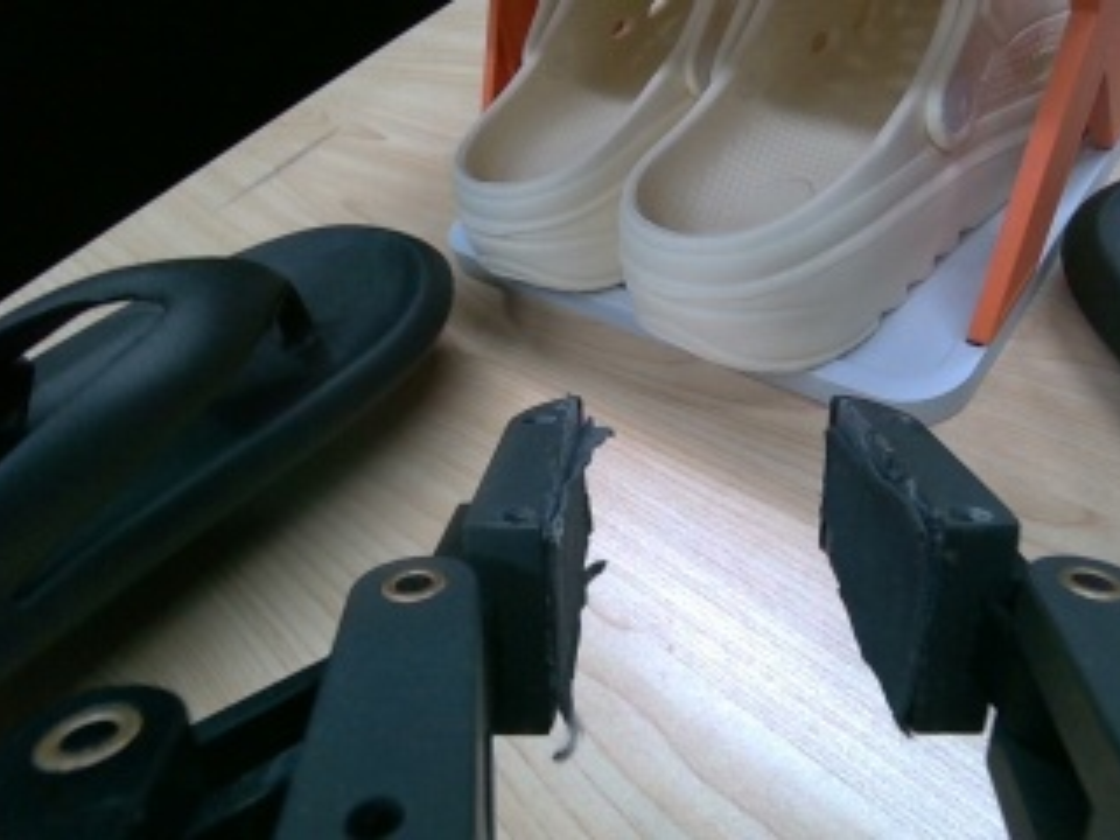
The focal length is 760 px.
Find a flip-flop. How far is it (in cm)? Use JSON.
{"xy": [78, 467], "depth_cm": 20.3}
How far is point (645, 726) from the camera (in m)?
0.195
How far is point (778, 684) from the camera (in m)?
0.194
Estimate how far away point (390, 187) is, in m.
0.420
